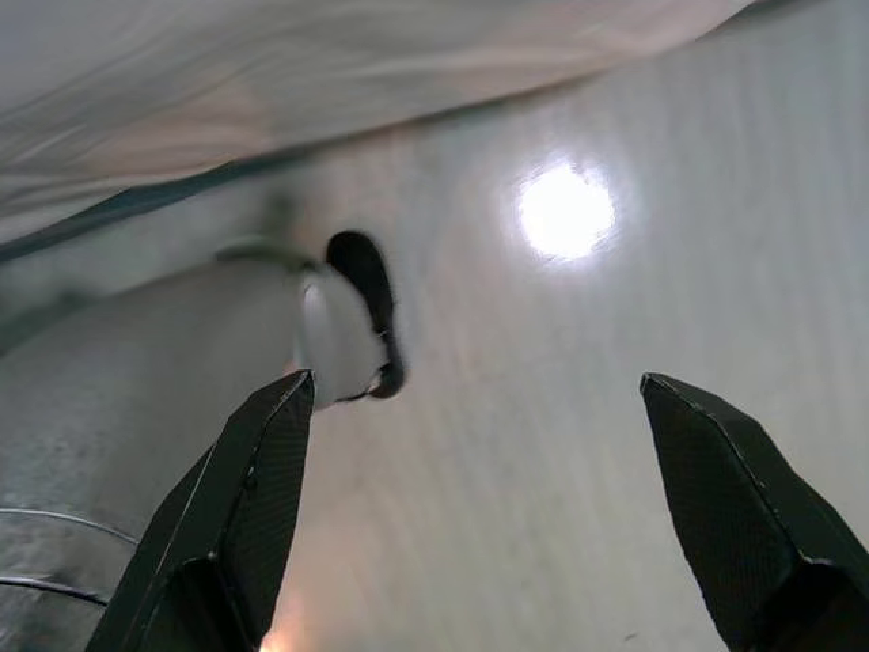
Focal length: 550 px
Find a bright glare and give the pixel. (566, 212)
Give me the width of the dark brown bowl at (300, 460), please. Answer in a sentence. I can't see the dark brown bowl here.
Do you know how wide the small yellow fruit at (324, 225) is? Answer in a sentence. I can't spot any small yellow fruit.
